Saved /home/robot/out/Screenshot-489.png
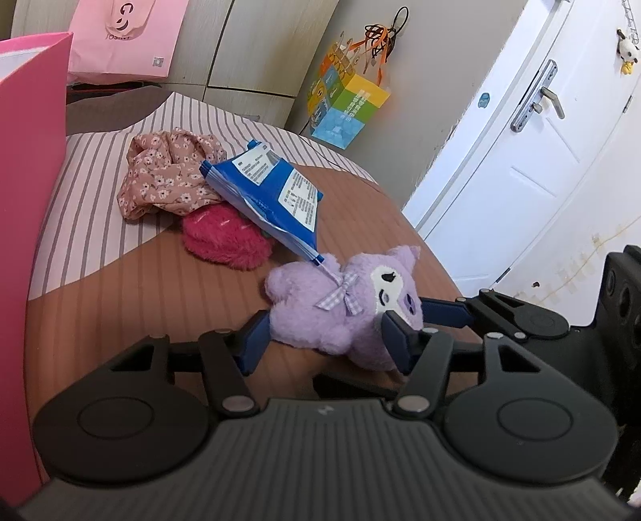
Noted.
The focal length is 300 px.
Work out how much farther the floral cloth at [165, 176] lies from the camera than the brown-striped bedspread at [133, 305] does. 2.3 centimetres
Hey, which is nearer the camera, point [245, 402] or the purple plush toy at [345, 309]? Point [245, 402]
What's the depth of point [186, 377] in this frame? 12.3 centimetres
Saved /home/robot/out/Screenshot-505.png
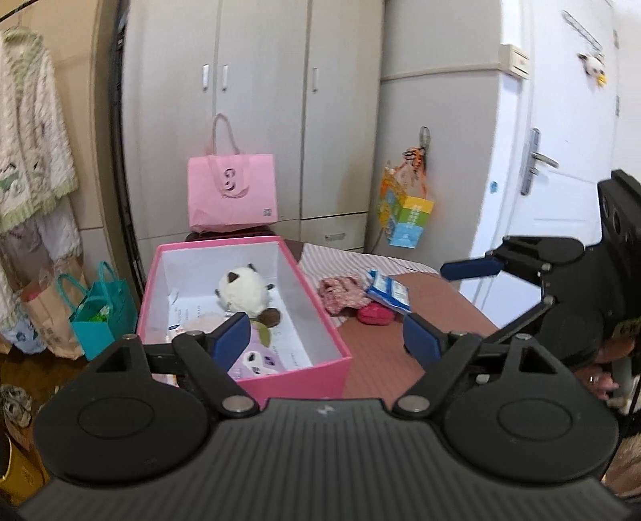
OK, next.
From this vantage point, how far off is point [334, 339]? 29.8 centimetres
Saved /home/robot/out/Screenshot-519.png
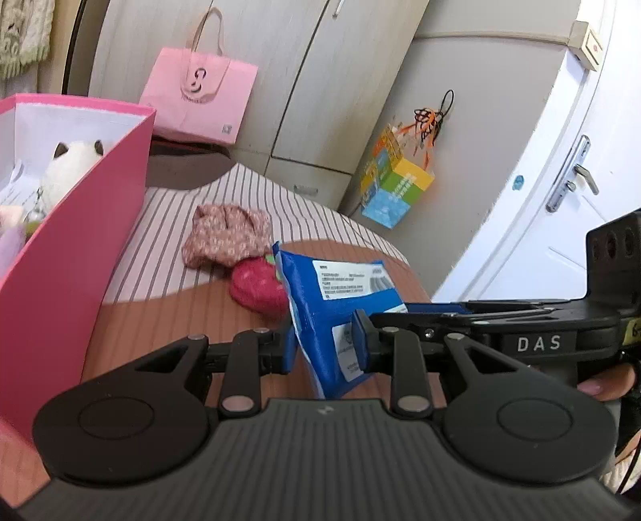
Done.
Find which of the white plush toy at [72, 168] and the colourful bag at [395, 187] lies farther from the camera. The colourful bag
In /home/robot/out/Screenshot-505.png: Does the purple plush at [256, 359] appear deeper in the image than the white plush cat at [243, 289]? No
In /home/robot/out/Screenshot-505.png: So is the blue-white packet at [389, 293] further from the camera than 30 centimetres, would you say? Yes
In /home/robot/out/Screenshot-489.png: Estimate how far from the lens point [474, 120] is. 52.3 centimetres
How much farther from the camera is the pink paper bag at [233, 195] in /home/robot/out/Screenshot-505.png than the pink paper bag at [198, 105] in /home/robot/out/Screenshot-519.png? 28.2 centimetres
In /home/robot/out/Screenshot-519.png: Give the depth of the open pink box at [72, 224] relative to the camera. 10.9 centimetres
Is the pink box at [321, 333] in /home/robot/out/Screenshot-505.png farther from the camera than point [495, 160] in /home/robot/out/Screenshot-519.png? No
